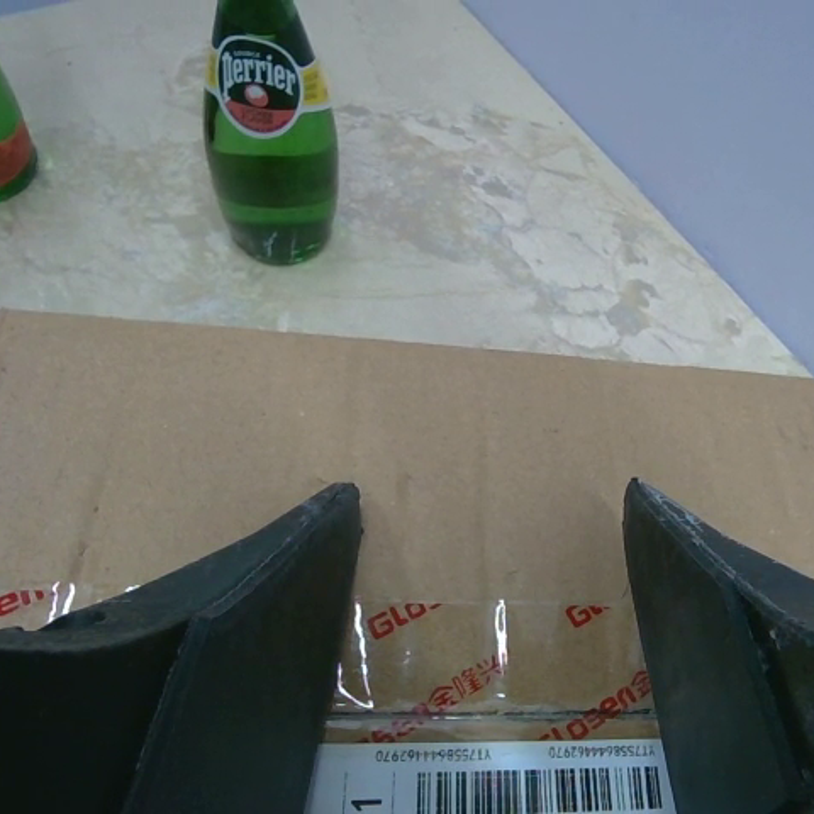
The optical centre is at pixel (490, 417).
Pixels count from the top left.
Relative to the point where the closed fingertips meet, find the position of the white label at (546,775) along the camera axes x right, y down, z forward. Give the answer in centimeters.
(1.2, 5.0, -2.4)
